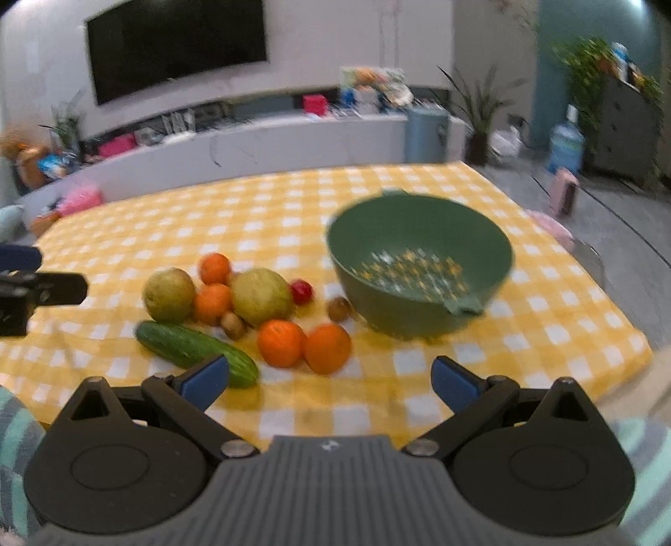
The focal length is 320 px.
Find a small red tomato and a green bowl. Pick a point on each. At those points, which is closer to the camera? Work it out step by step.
Small red tomato: pixel (301, 290), depth: about 34.7 cm
Green bowl: pixel (392, 226), depth: about 39.6 cm
Compare the depths: 34.7 < 39.6
Closer: small red tomato
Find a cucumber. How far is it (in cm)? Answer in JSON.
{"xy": [183, 345], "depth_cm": 27.2}
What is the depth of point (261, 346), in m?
0.283
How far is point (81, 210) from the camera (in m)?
1.546
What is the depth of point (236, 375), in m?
0.259
